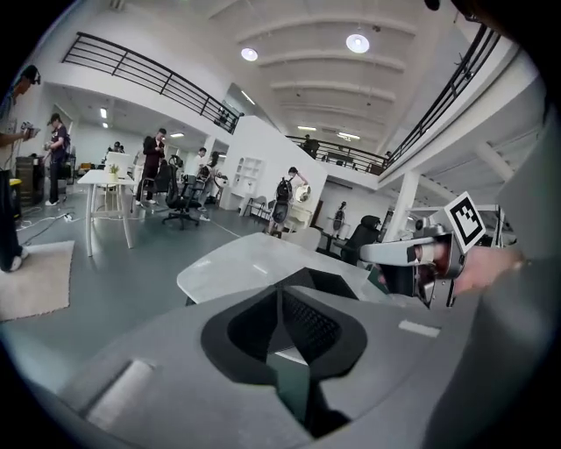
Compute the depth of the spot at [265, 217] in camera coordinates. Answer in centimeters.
Around 448.9cm.
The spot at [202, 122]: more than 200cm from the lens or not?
yes
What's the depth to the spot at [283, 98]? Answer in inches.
Close to 232.2in.
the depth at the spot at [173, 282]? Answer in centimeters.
About 96.9cm.
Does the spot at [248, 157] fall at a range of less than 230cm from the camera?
no
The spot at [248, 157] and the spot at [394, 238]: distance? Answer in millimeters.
Looks like 4721mm.
